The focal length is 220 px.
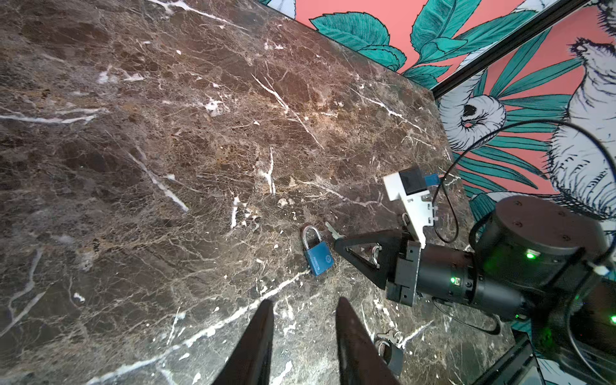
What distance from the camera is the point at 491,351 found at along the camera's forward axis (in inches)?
18.68

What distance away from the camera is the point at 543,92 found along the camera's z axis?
0.569 m

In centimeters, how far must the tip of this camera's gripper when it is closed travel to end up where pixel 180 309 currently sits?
18.9

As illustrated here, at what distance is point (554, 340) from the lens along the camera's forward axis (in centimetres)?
19.1

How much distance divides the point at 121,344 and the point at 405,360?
1.262 feet

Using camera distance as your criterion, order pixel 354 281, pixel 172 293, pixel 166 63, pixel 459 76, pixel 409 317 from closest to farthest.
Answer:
pixel 172 293 < pixel 166 63 < pixel 354 281 < pixel 409 317 < pixel 459 76

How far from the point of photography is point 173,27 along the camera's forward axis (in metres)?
0.310

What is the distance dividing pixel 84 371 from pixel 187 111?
258 millimetres

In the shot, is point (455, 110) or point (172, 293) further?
point (455, 110)

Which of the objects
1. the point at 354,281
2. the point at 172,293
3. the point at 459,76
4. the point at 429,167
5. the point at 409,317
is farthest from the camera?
the point at 459,76

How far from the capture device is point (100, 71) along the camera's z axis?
0.247 metres

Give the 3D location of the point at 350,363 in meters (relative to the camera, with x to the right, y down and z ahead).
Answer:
(0.015, 0.052, 0.067)

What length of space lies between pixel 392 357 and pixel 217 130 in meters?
0.401

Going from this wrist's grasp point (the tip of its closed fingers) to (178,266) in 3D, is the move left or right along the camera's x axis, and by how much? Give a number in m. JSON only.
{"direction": "left", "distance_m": 0.131}

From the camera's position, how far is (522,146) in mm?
598

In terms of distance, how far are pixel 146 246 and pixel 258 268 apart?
0.122 meters

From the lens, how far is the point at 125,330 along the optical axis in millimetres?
196

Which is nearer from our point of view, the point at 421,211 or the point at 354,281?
the point at 421,211

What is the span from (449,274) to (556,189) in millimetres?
572

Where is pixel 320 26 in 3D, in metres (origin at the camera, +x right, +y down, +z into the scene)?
(0.046, -0.358, 0.521)

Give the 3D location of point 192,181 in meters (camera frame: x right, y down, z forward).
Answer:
(-0.132, -0.004, 0.262)

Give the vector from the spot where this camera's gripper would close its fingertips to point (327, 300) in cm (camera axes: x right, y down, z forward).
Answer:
(3.7, 10.2, 21.3)

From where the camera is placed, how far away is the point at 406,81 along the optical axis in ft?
2.150

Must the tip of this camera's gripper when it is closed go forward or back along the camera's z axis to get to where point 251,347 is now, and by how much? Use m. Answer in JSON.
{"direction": "back", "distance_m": 0.027}

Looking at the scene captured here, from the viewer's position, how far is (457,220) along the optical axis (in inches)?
22.28

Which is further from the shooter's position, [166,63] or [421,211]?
[166,63]

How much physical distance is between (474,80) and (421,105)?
0.215m
